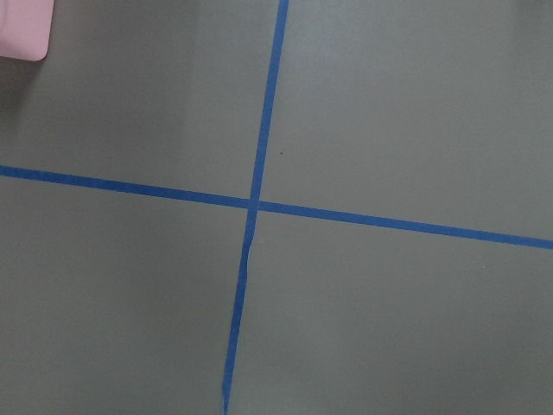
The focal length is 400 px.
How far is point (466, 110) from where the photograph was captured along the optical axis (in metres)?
0.436

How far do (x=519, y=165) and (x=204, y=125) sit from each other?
1.144 ft

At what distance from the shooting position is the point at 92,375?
1.303 feet

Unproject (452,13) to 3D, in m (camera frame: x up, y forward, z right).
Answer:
(0.208, 0.431, 0.189)

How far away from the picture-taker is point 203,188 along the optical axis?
405 millimetres

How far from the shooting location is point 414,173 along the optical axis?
1.414 ft

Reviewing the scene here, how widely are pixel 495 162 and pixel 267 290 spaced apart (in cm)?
28.8

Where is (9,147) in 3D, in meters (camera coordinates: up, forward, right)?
(0.057, 0.383, -0.258)

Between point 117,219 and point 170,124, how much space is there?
0.353ft

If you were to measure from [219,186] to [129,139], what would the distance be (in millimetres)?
99

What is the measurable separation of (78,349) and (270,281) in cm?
20.1

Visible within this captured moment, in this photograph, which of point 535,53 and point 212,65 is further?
point 535,53

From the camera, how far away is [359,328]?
428 millimetres

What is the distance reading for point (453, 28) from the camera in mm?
431

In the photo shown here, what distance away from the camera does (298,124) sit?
415 mm

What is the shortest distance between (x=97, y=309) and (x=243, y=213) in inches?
6.78

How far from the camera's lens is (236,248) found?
41.1 cm

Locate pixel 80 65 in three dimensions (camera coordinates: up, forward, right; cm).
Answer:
(13.7, 38.8, -19.1)

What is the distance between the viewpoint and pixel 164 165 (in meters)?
0.400

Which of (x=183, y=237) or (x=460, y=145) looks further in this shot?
(x=460, y=145)
